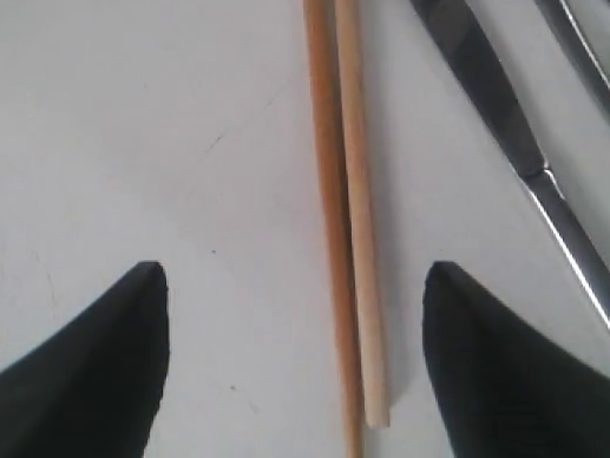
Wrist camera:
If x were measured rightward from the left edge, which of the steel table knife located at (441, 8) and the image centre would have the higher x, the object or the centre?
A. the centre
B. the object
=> B.
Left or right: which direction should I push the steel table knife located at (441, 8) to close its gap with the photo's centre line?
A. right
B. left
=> B.
